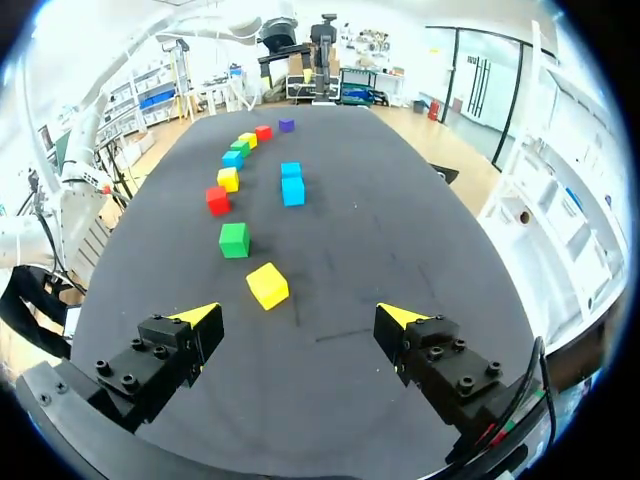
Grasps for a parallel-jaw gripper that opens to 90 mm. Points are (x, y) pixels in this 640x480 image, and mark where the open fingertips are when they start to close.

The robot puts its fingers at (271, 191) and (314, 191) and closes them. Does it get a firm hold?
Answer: Yes

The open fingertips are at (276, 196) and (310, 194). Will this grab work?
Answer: Yes

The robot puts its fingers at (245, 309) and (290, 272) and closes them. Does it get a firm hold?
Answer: Yes

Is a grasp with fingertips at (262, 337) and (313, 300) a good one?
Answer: No

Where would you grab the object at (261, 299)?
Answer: [[247, 304], [289, 278]]

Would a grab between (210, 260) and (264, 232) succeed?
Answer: Yes

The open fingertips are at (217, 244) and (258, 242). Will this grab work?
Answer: Yes

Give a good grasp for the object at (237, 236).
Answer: [[218, 246], [257, 245]]

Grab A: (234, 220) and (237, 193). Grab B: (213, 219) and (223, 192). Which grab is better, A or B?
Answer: B

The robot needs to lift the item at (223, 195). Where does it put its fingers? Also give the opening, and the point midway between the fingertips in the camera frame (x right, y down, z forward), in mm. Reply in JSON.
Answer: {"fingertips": [[204, 209], [235, 200]], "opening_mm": 52, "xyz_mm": [-133, -44, 304]}

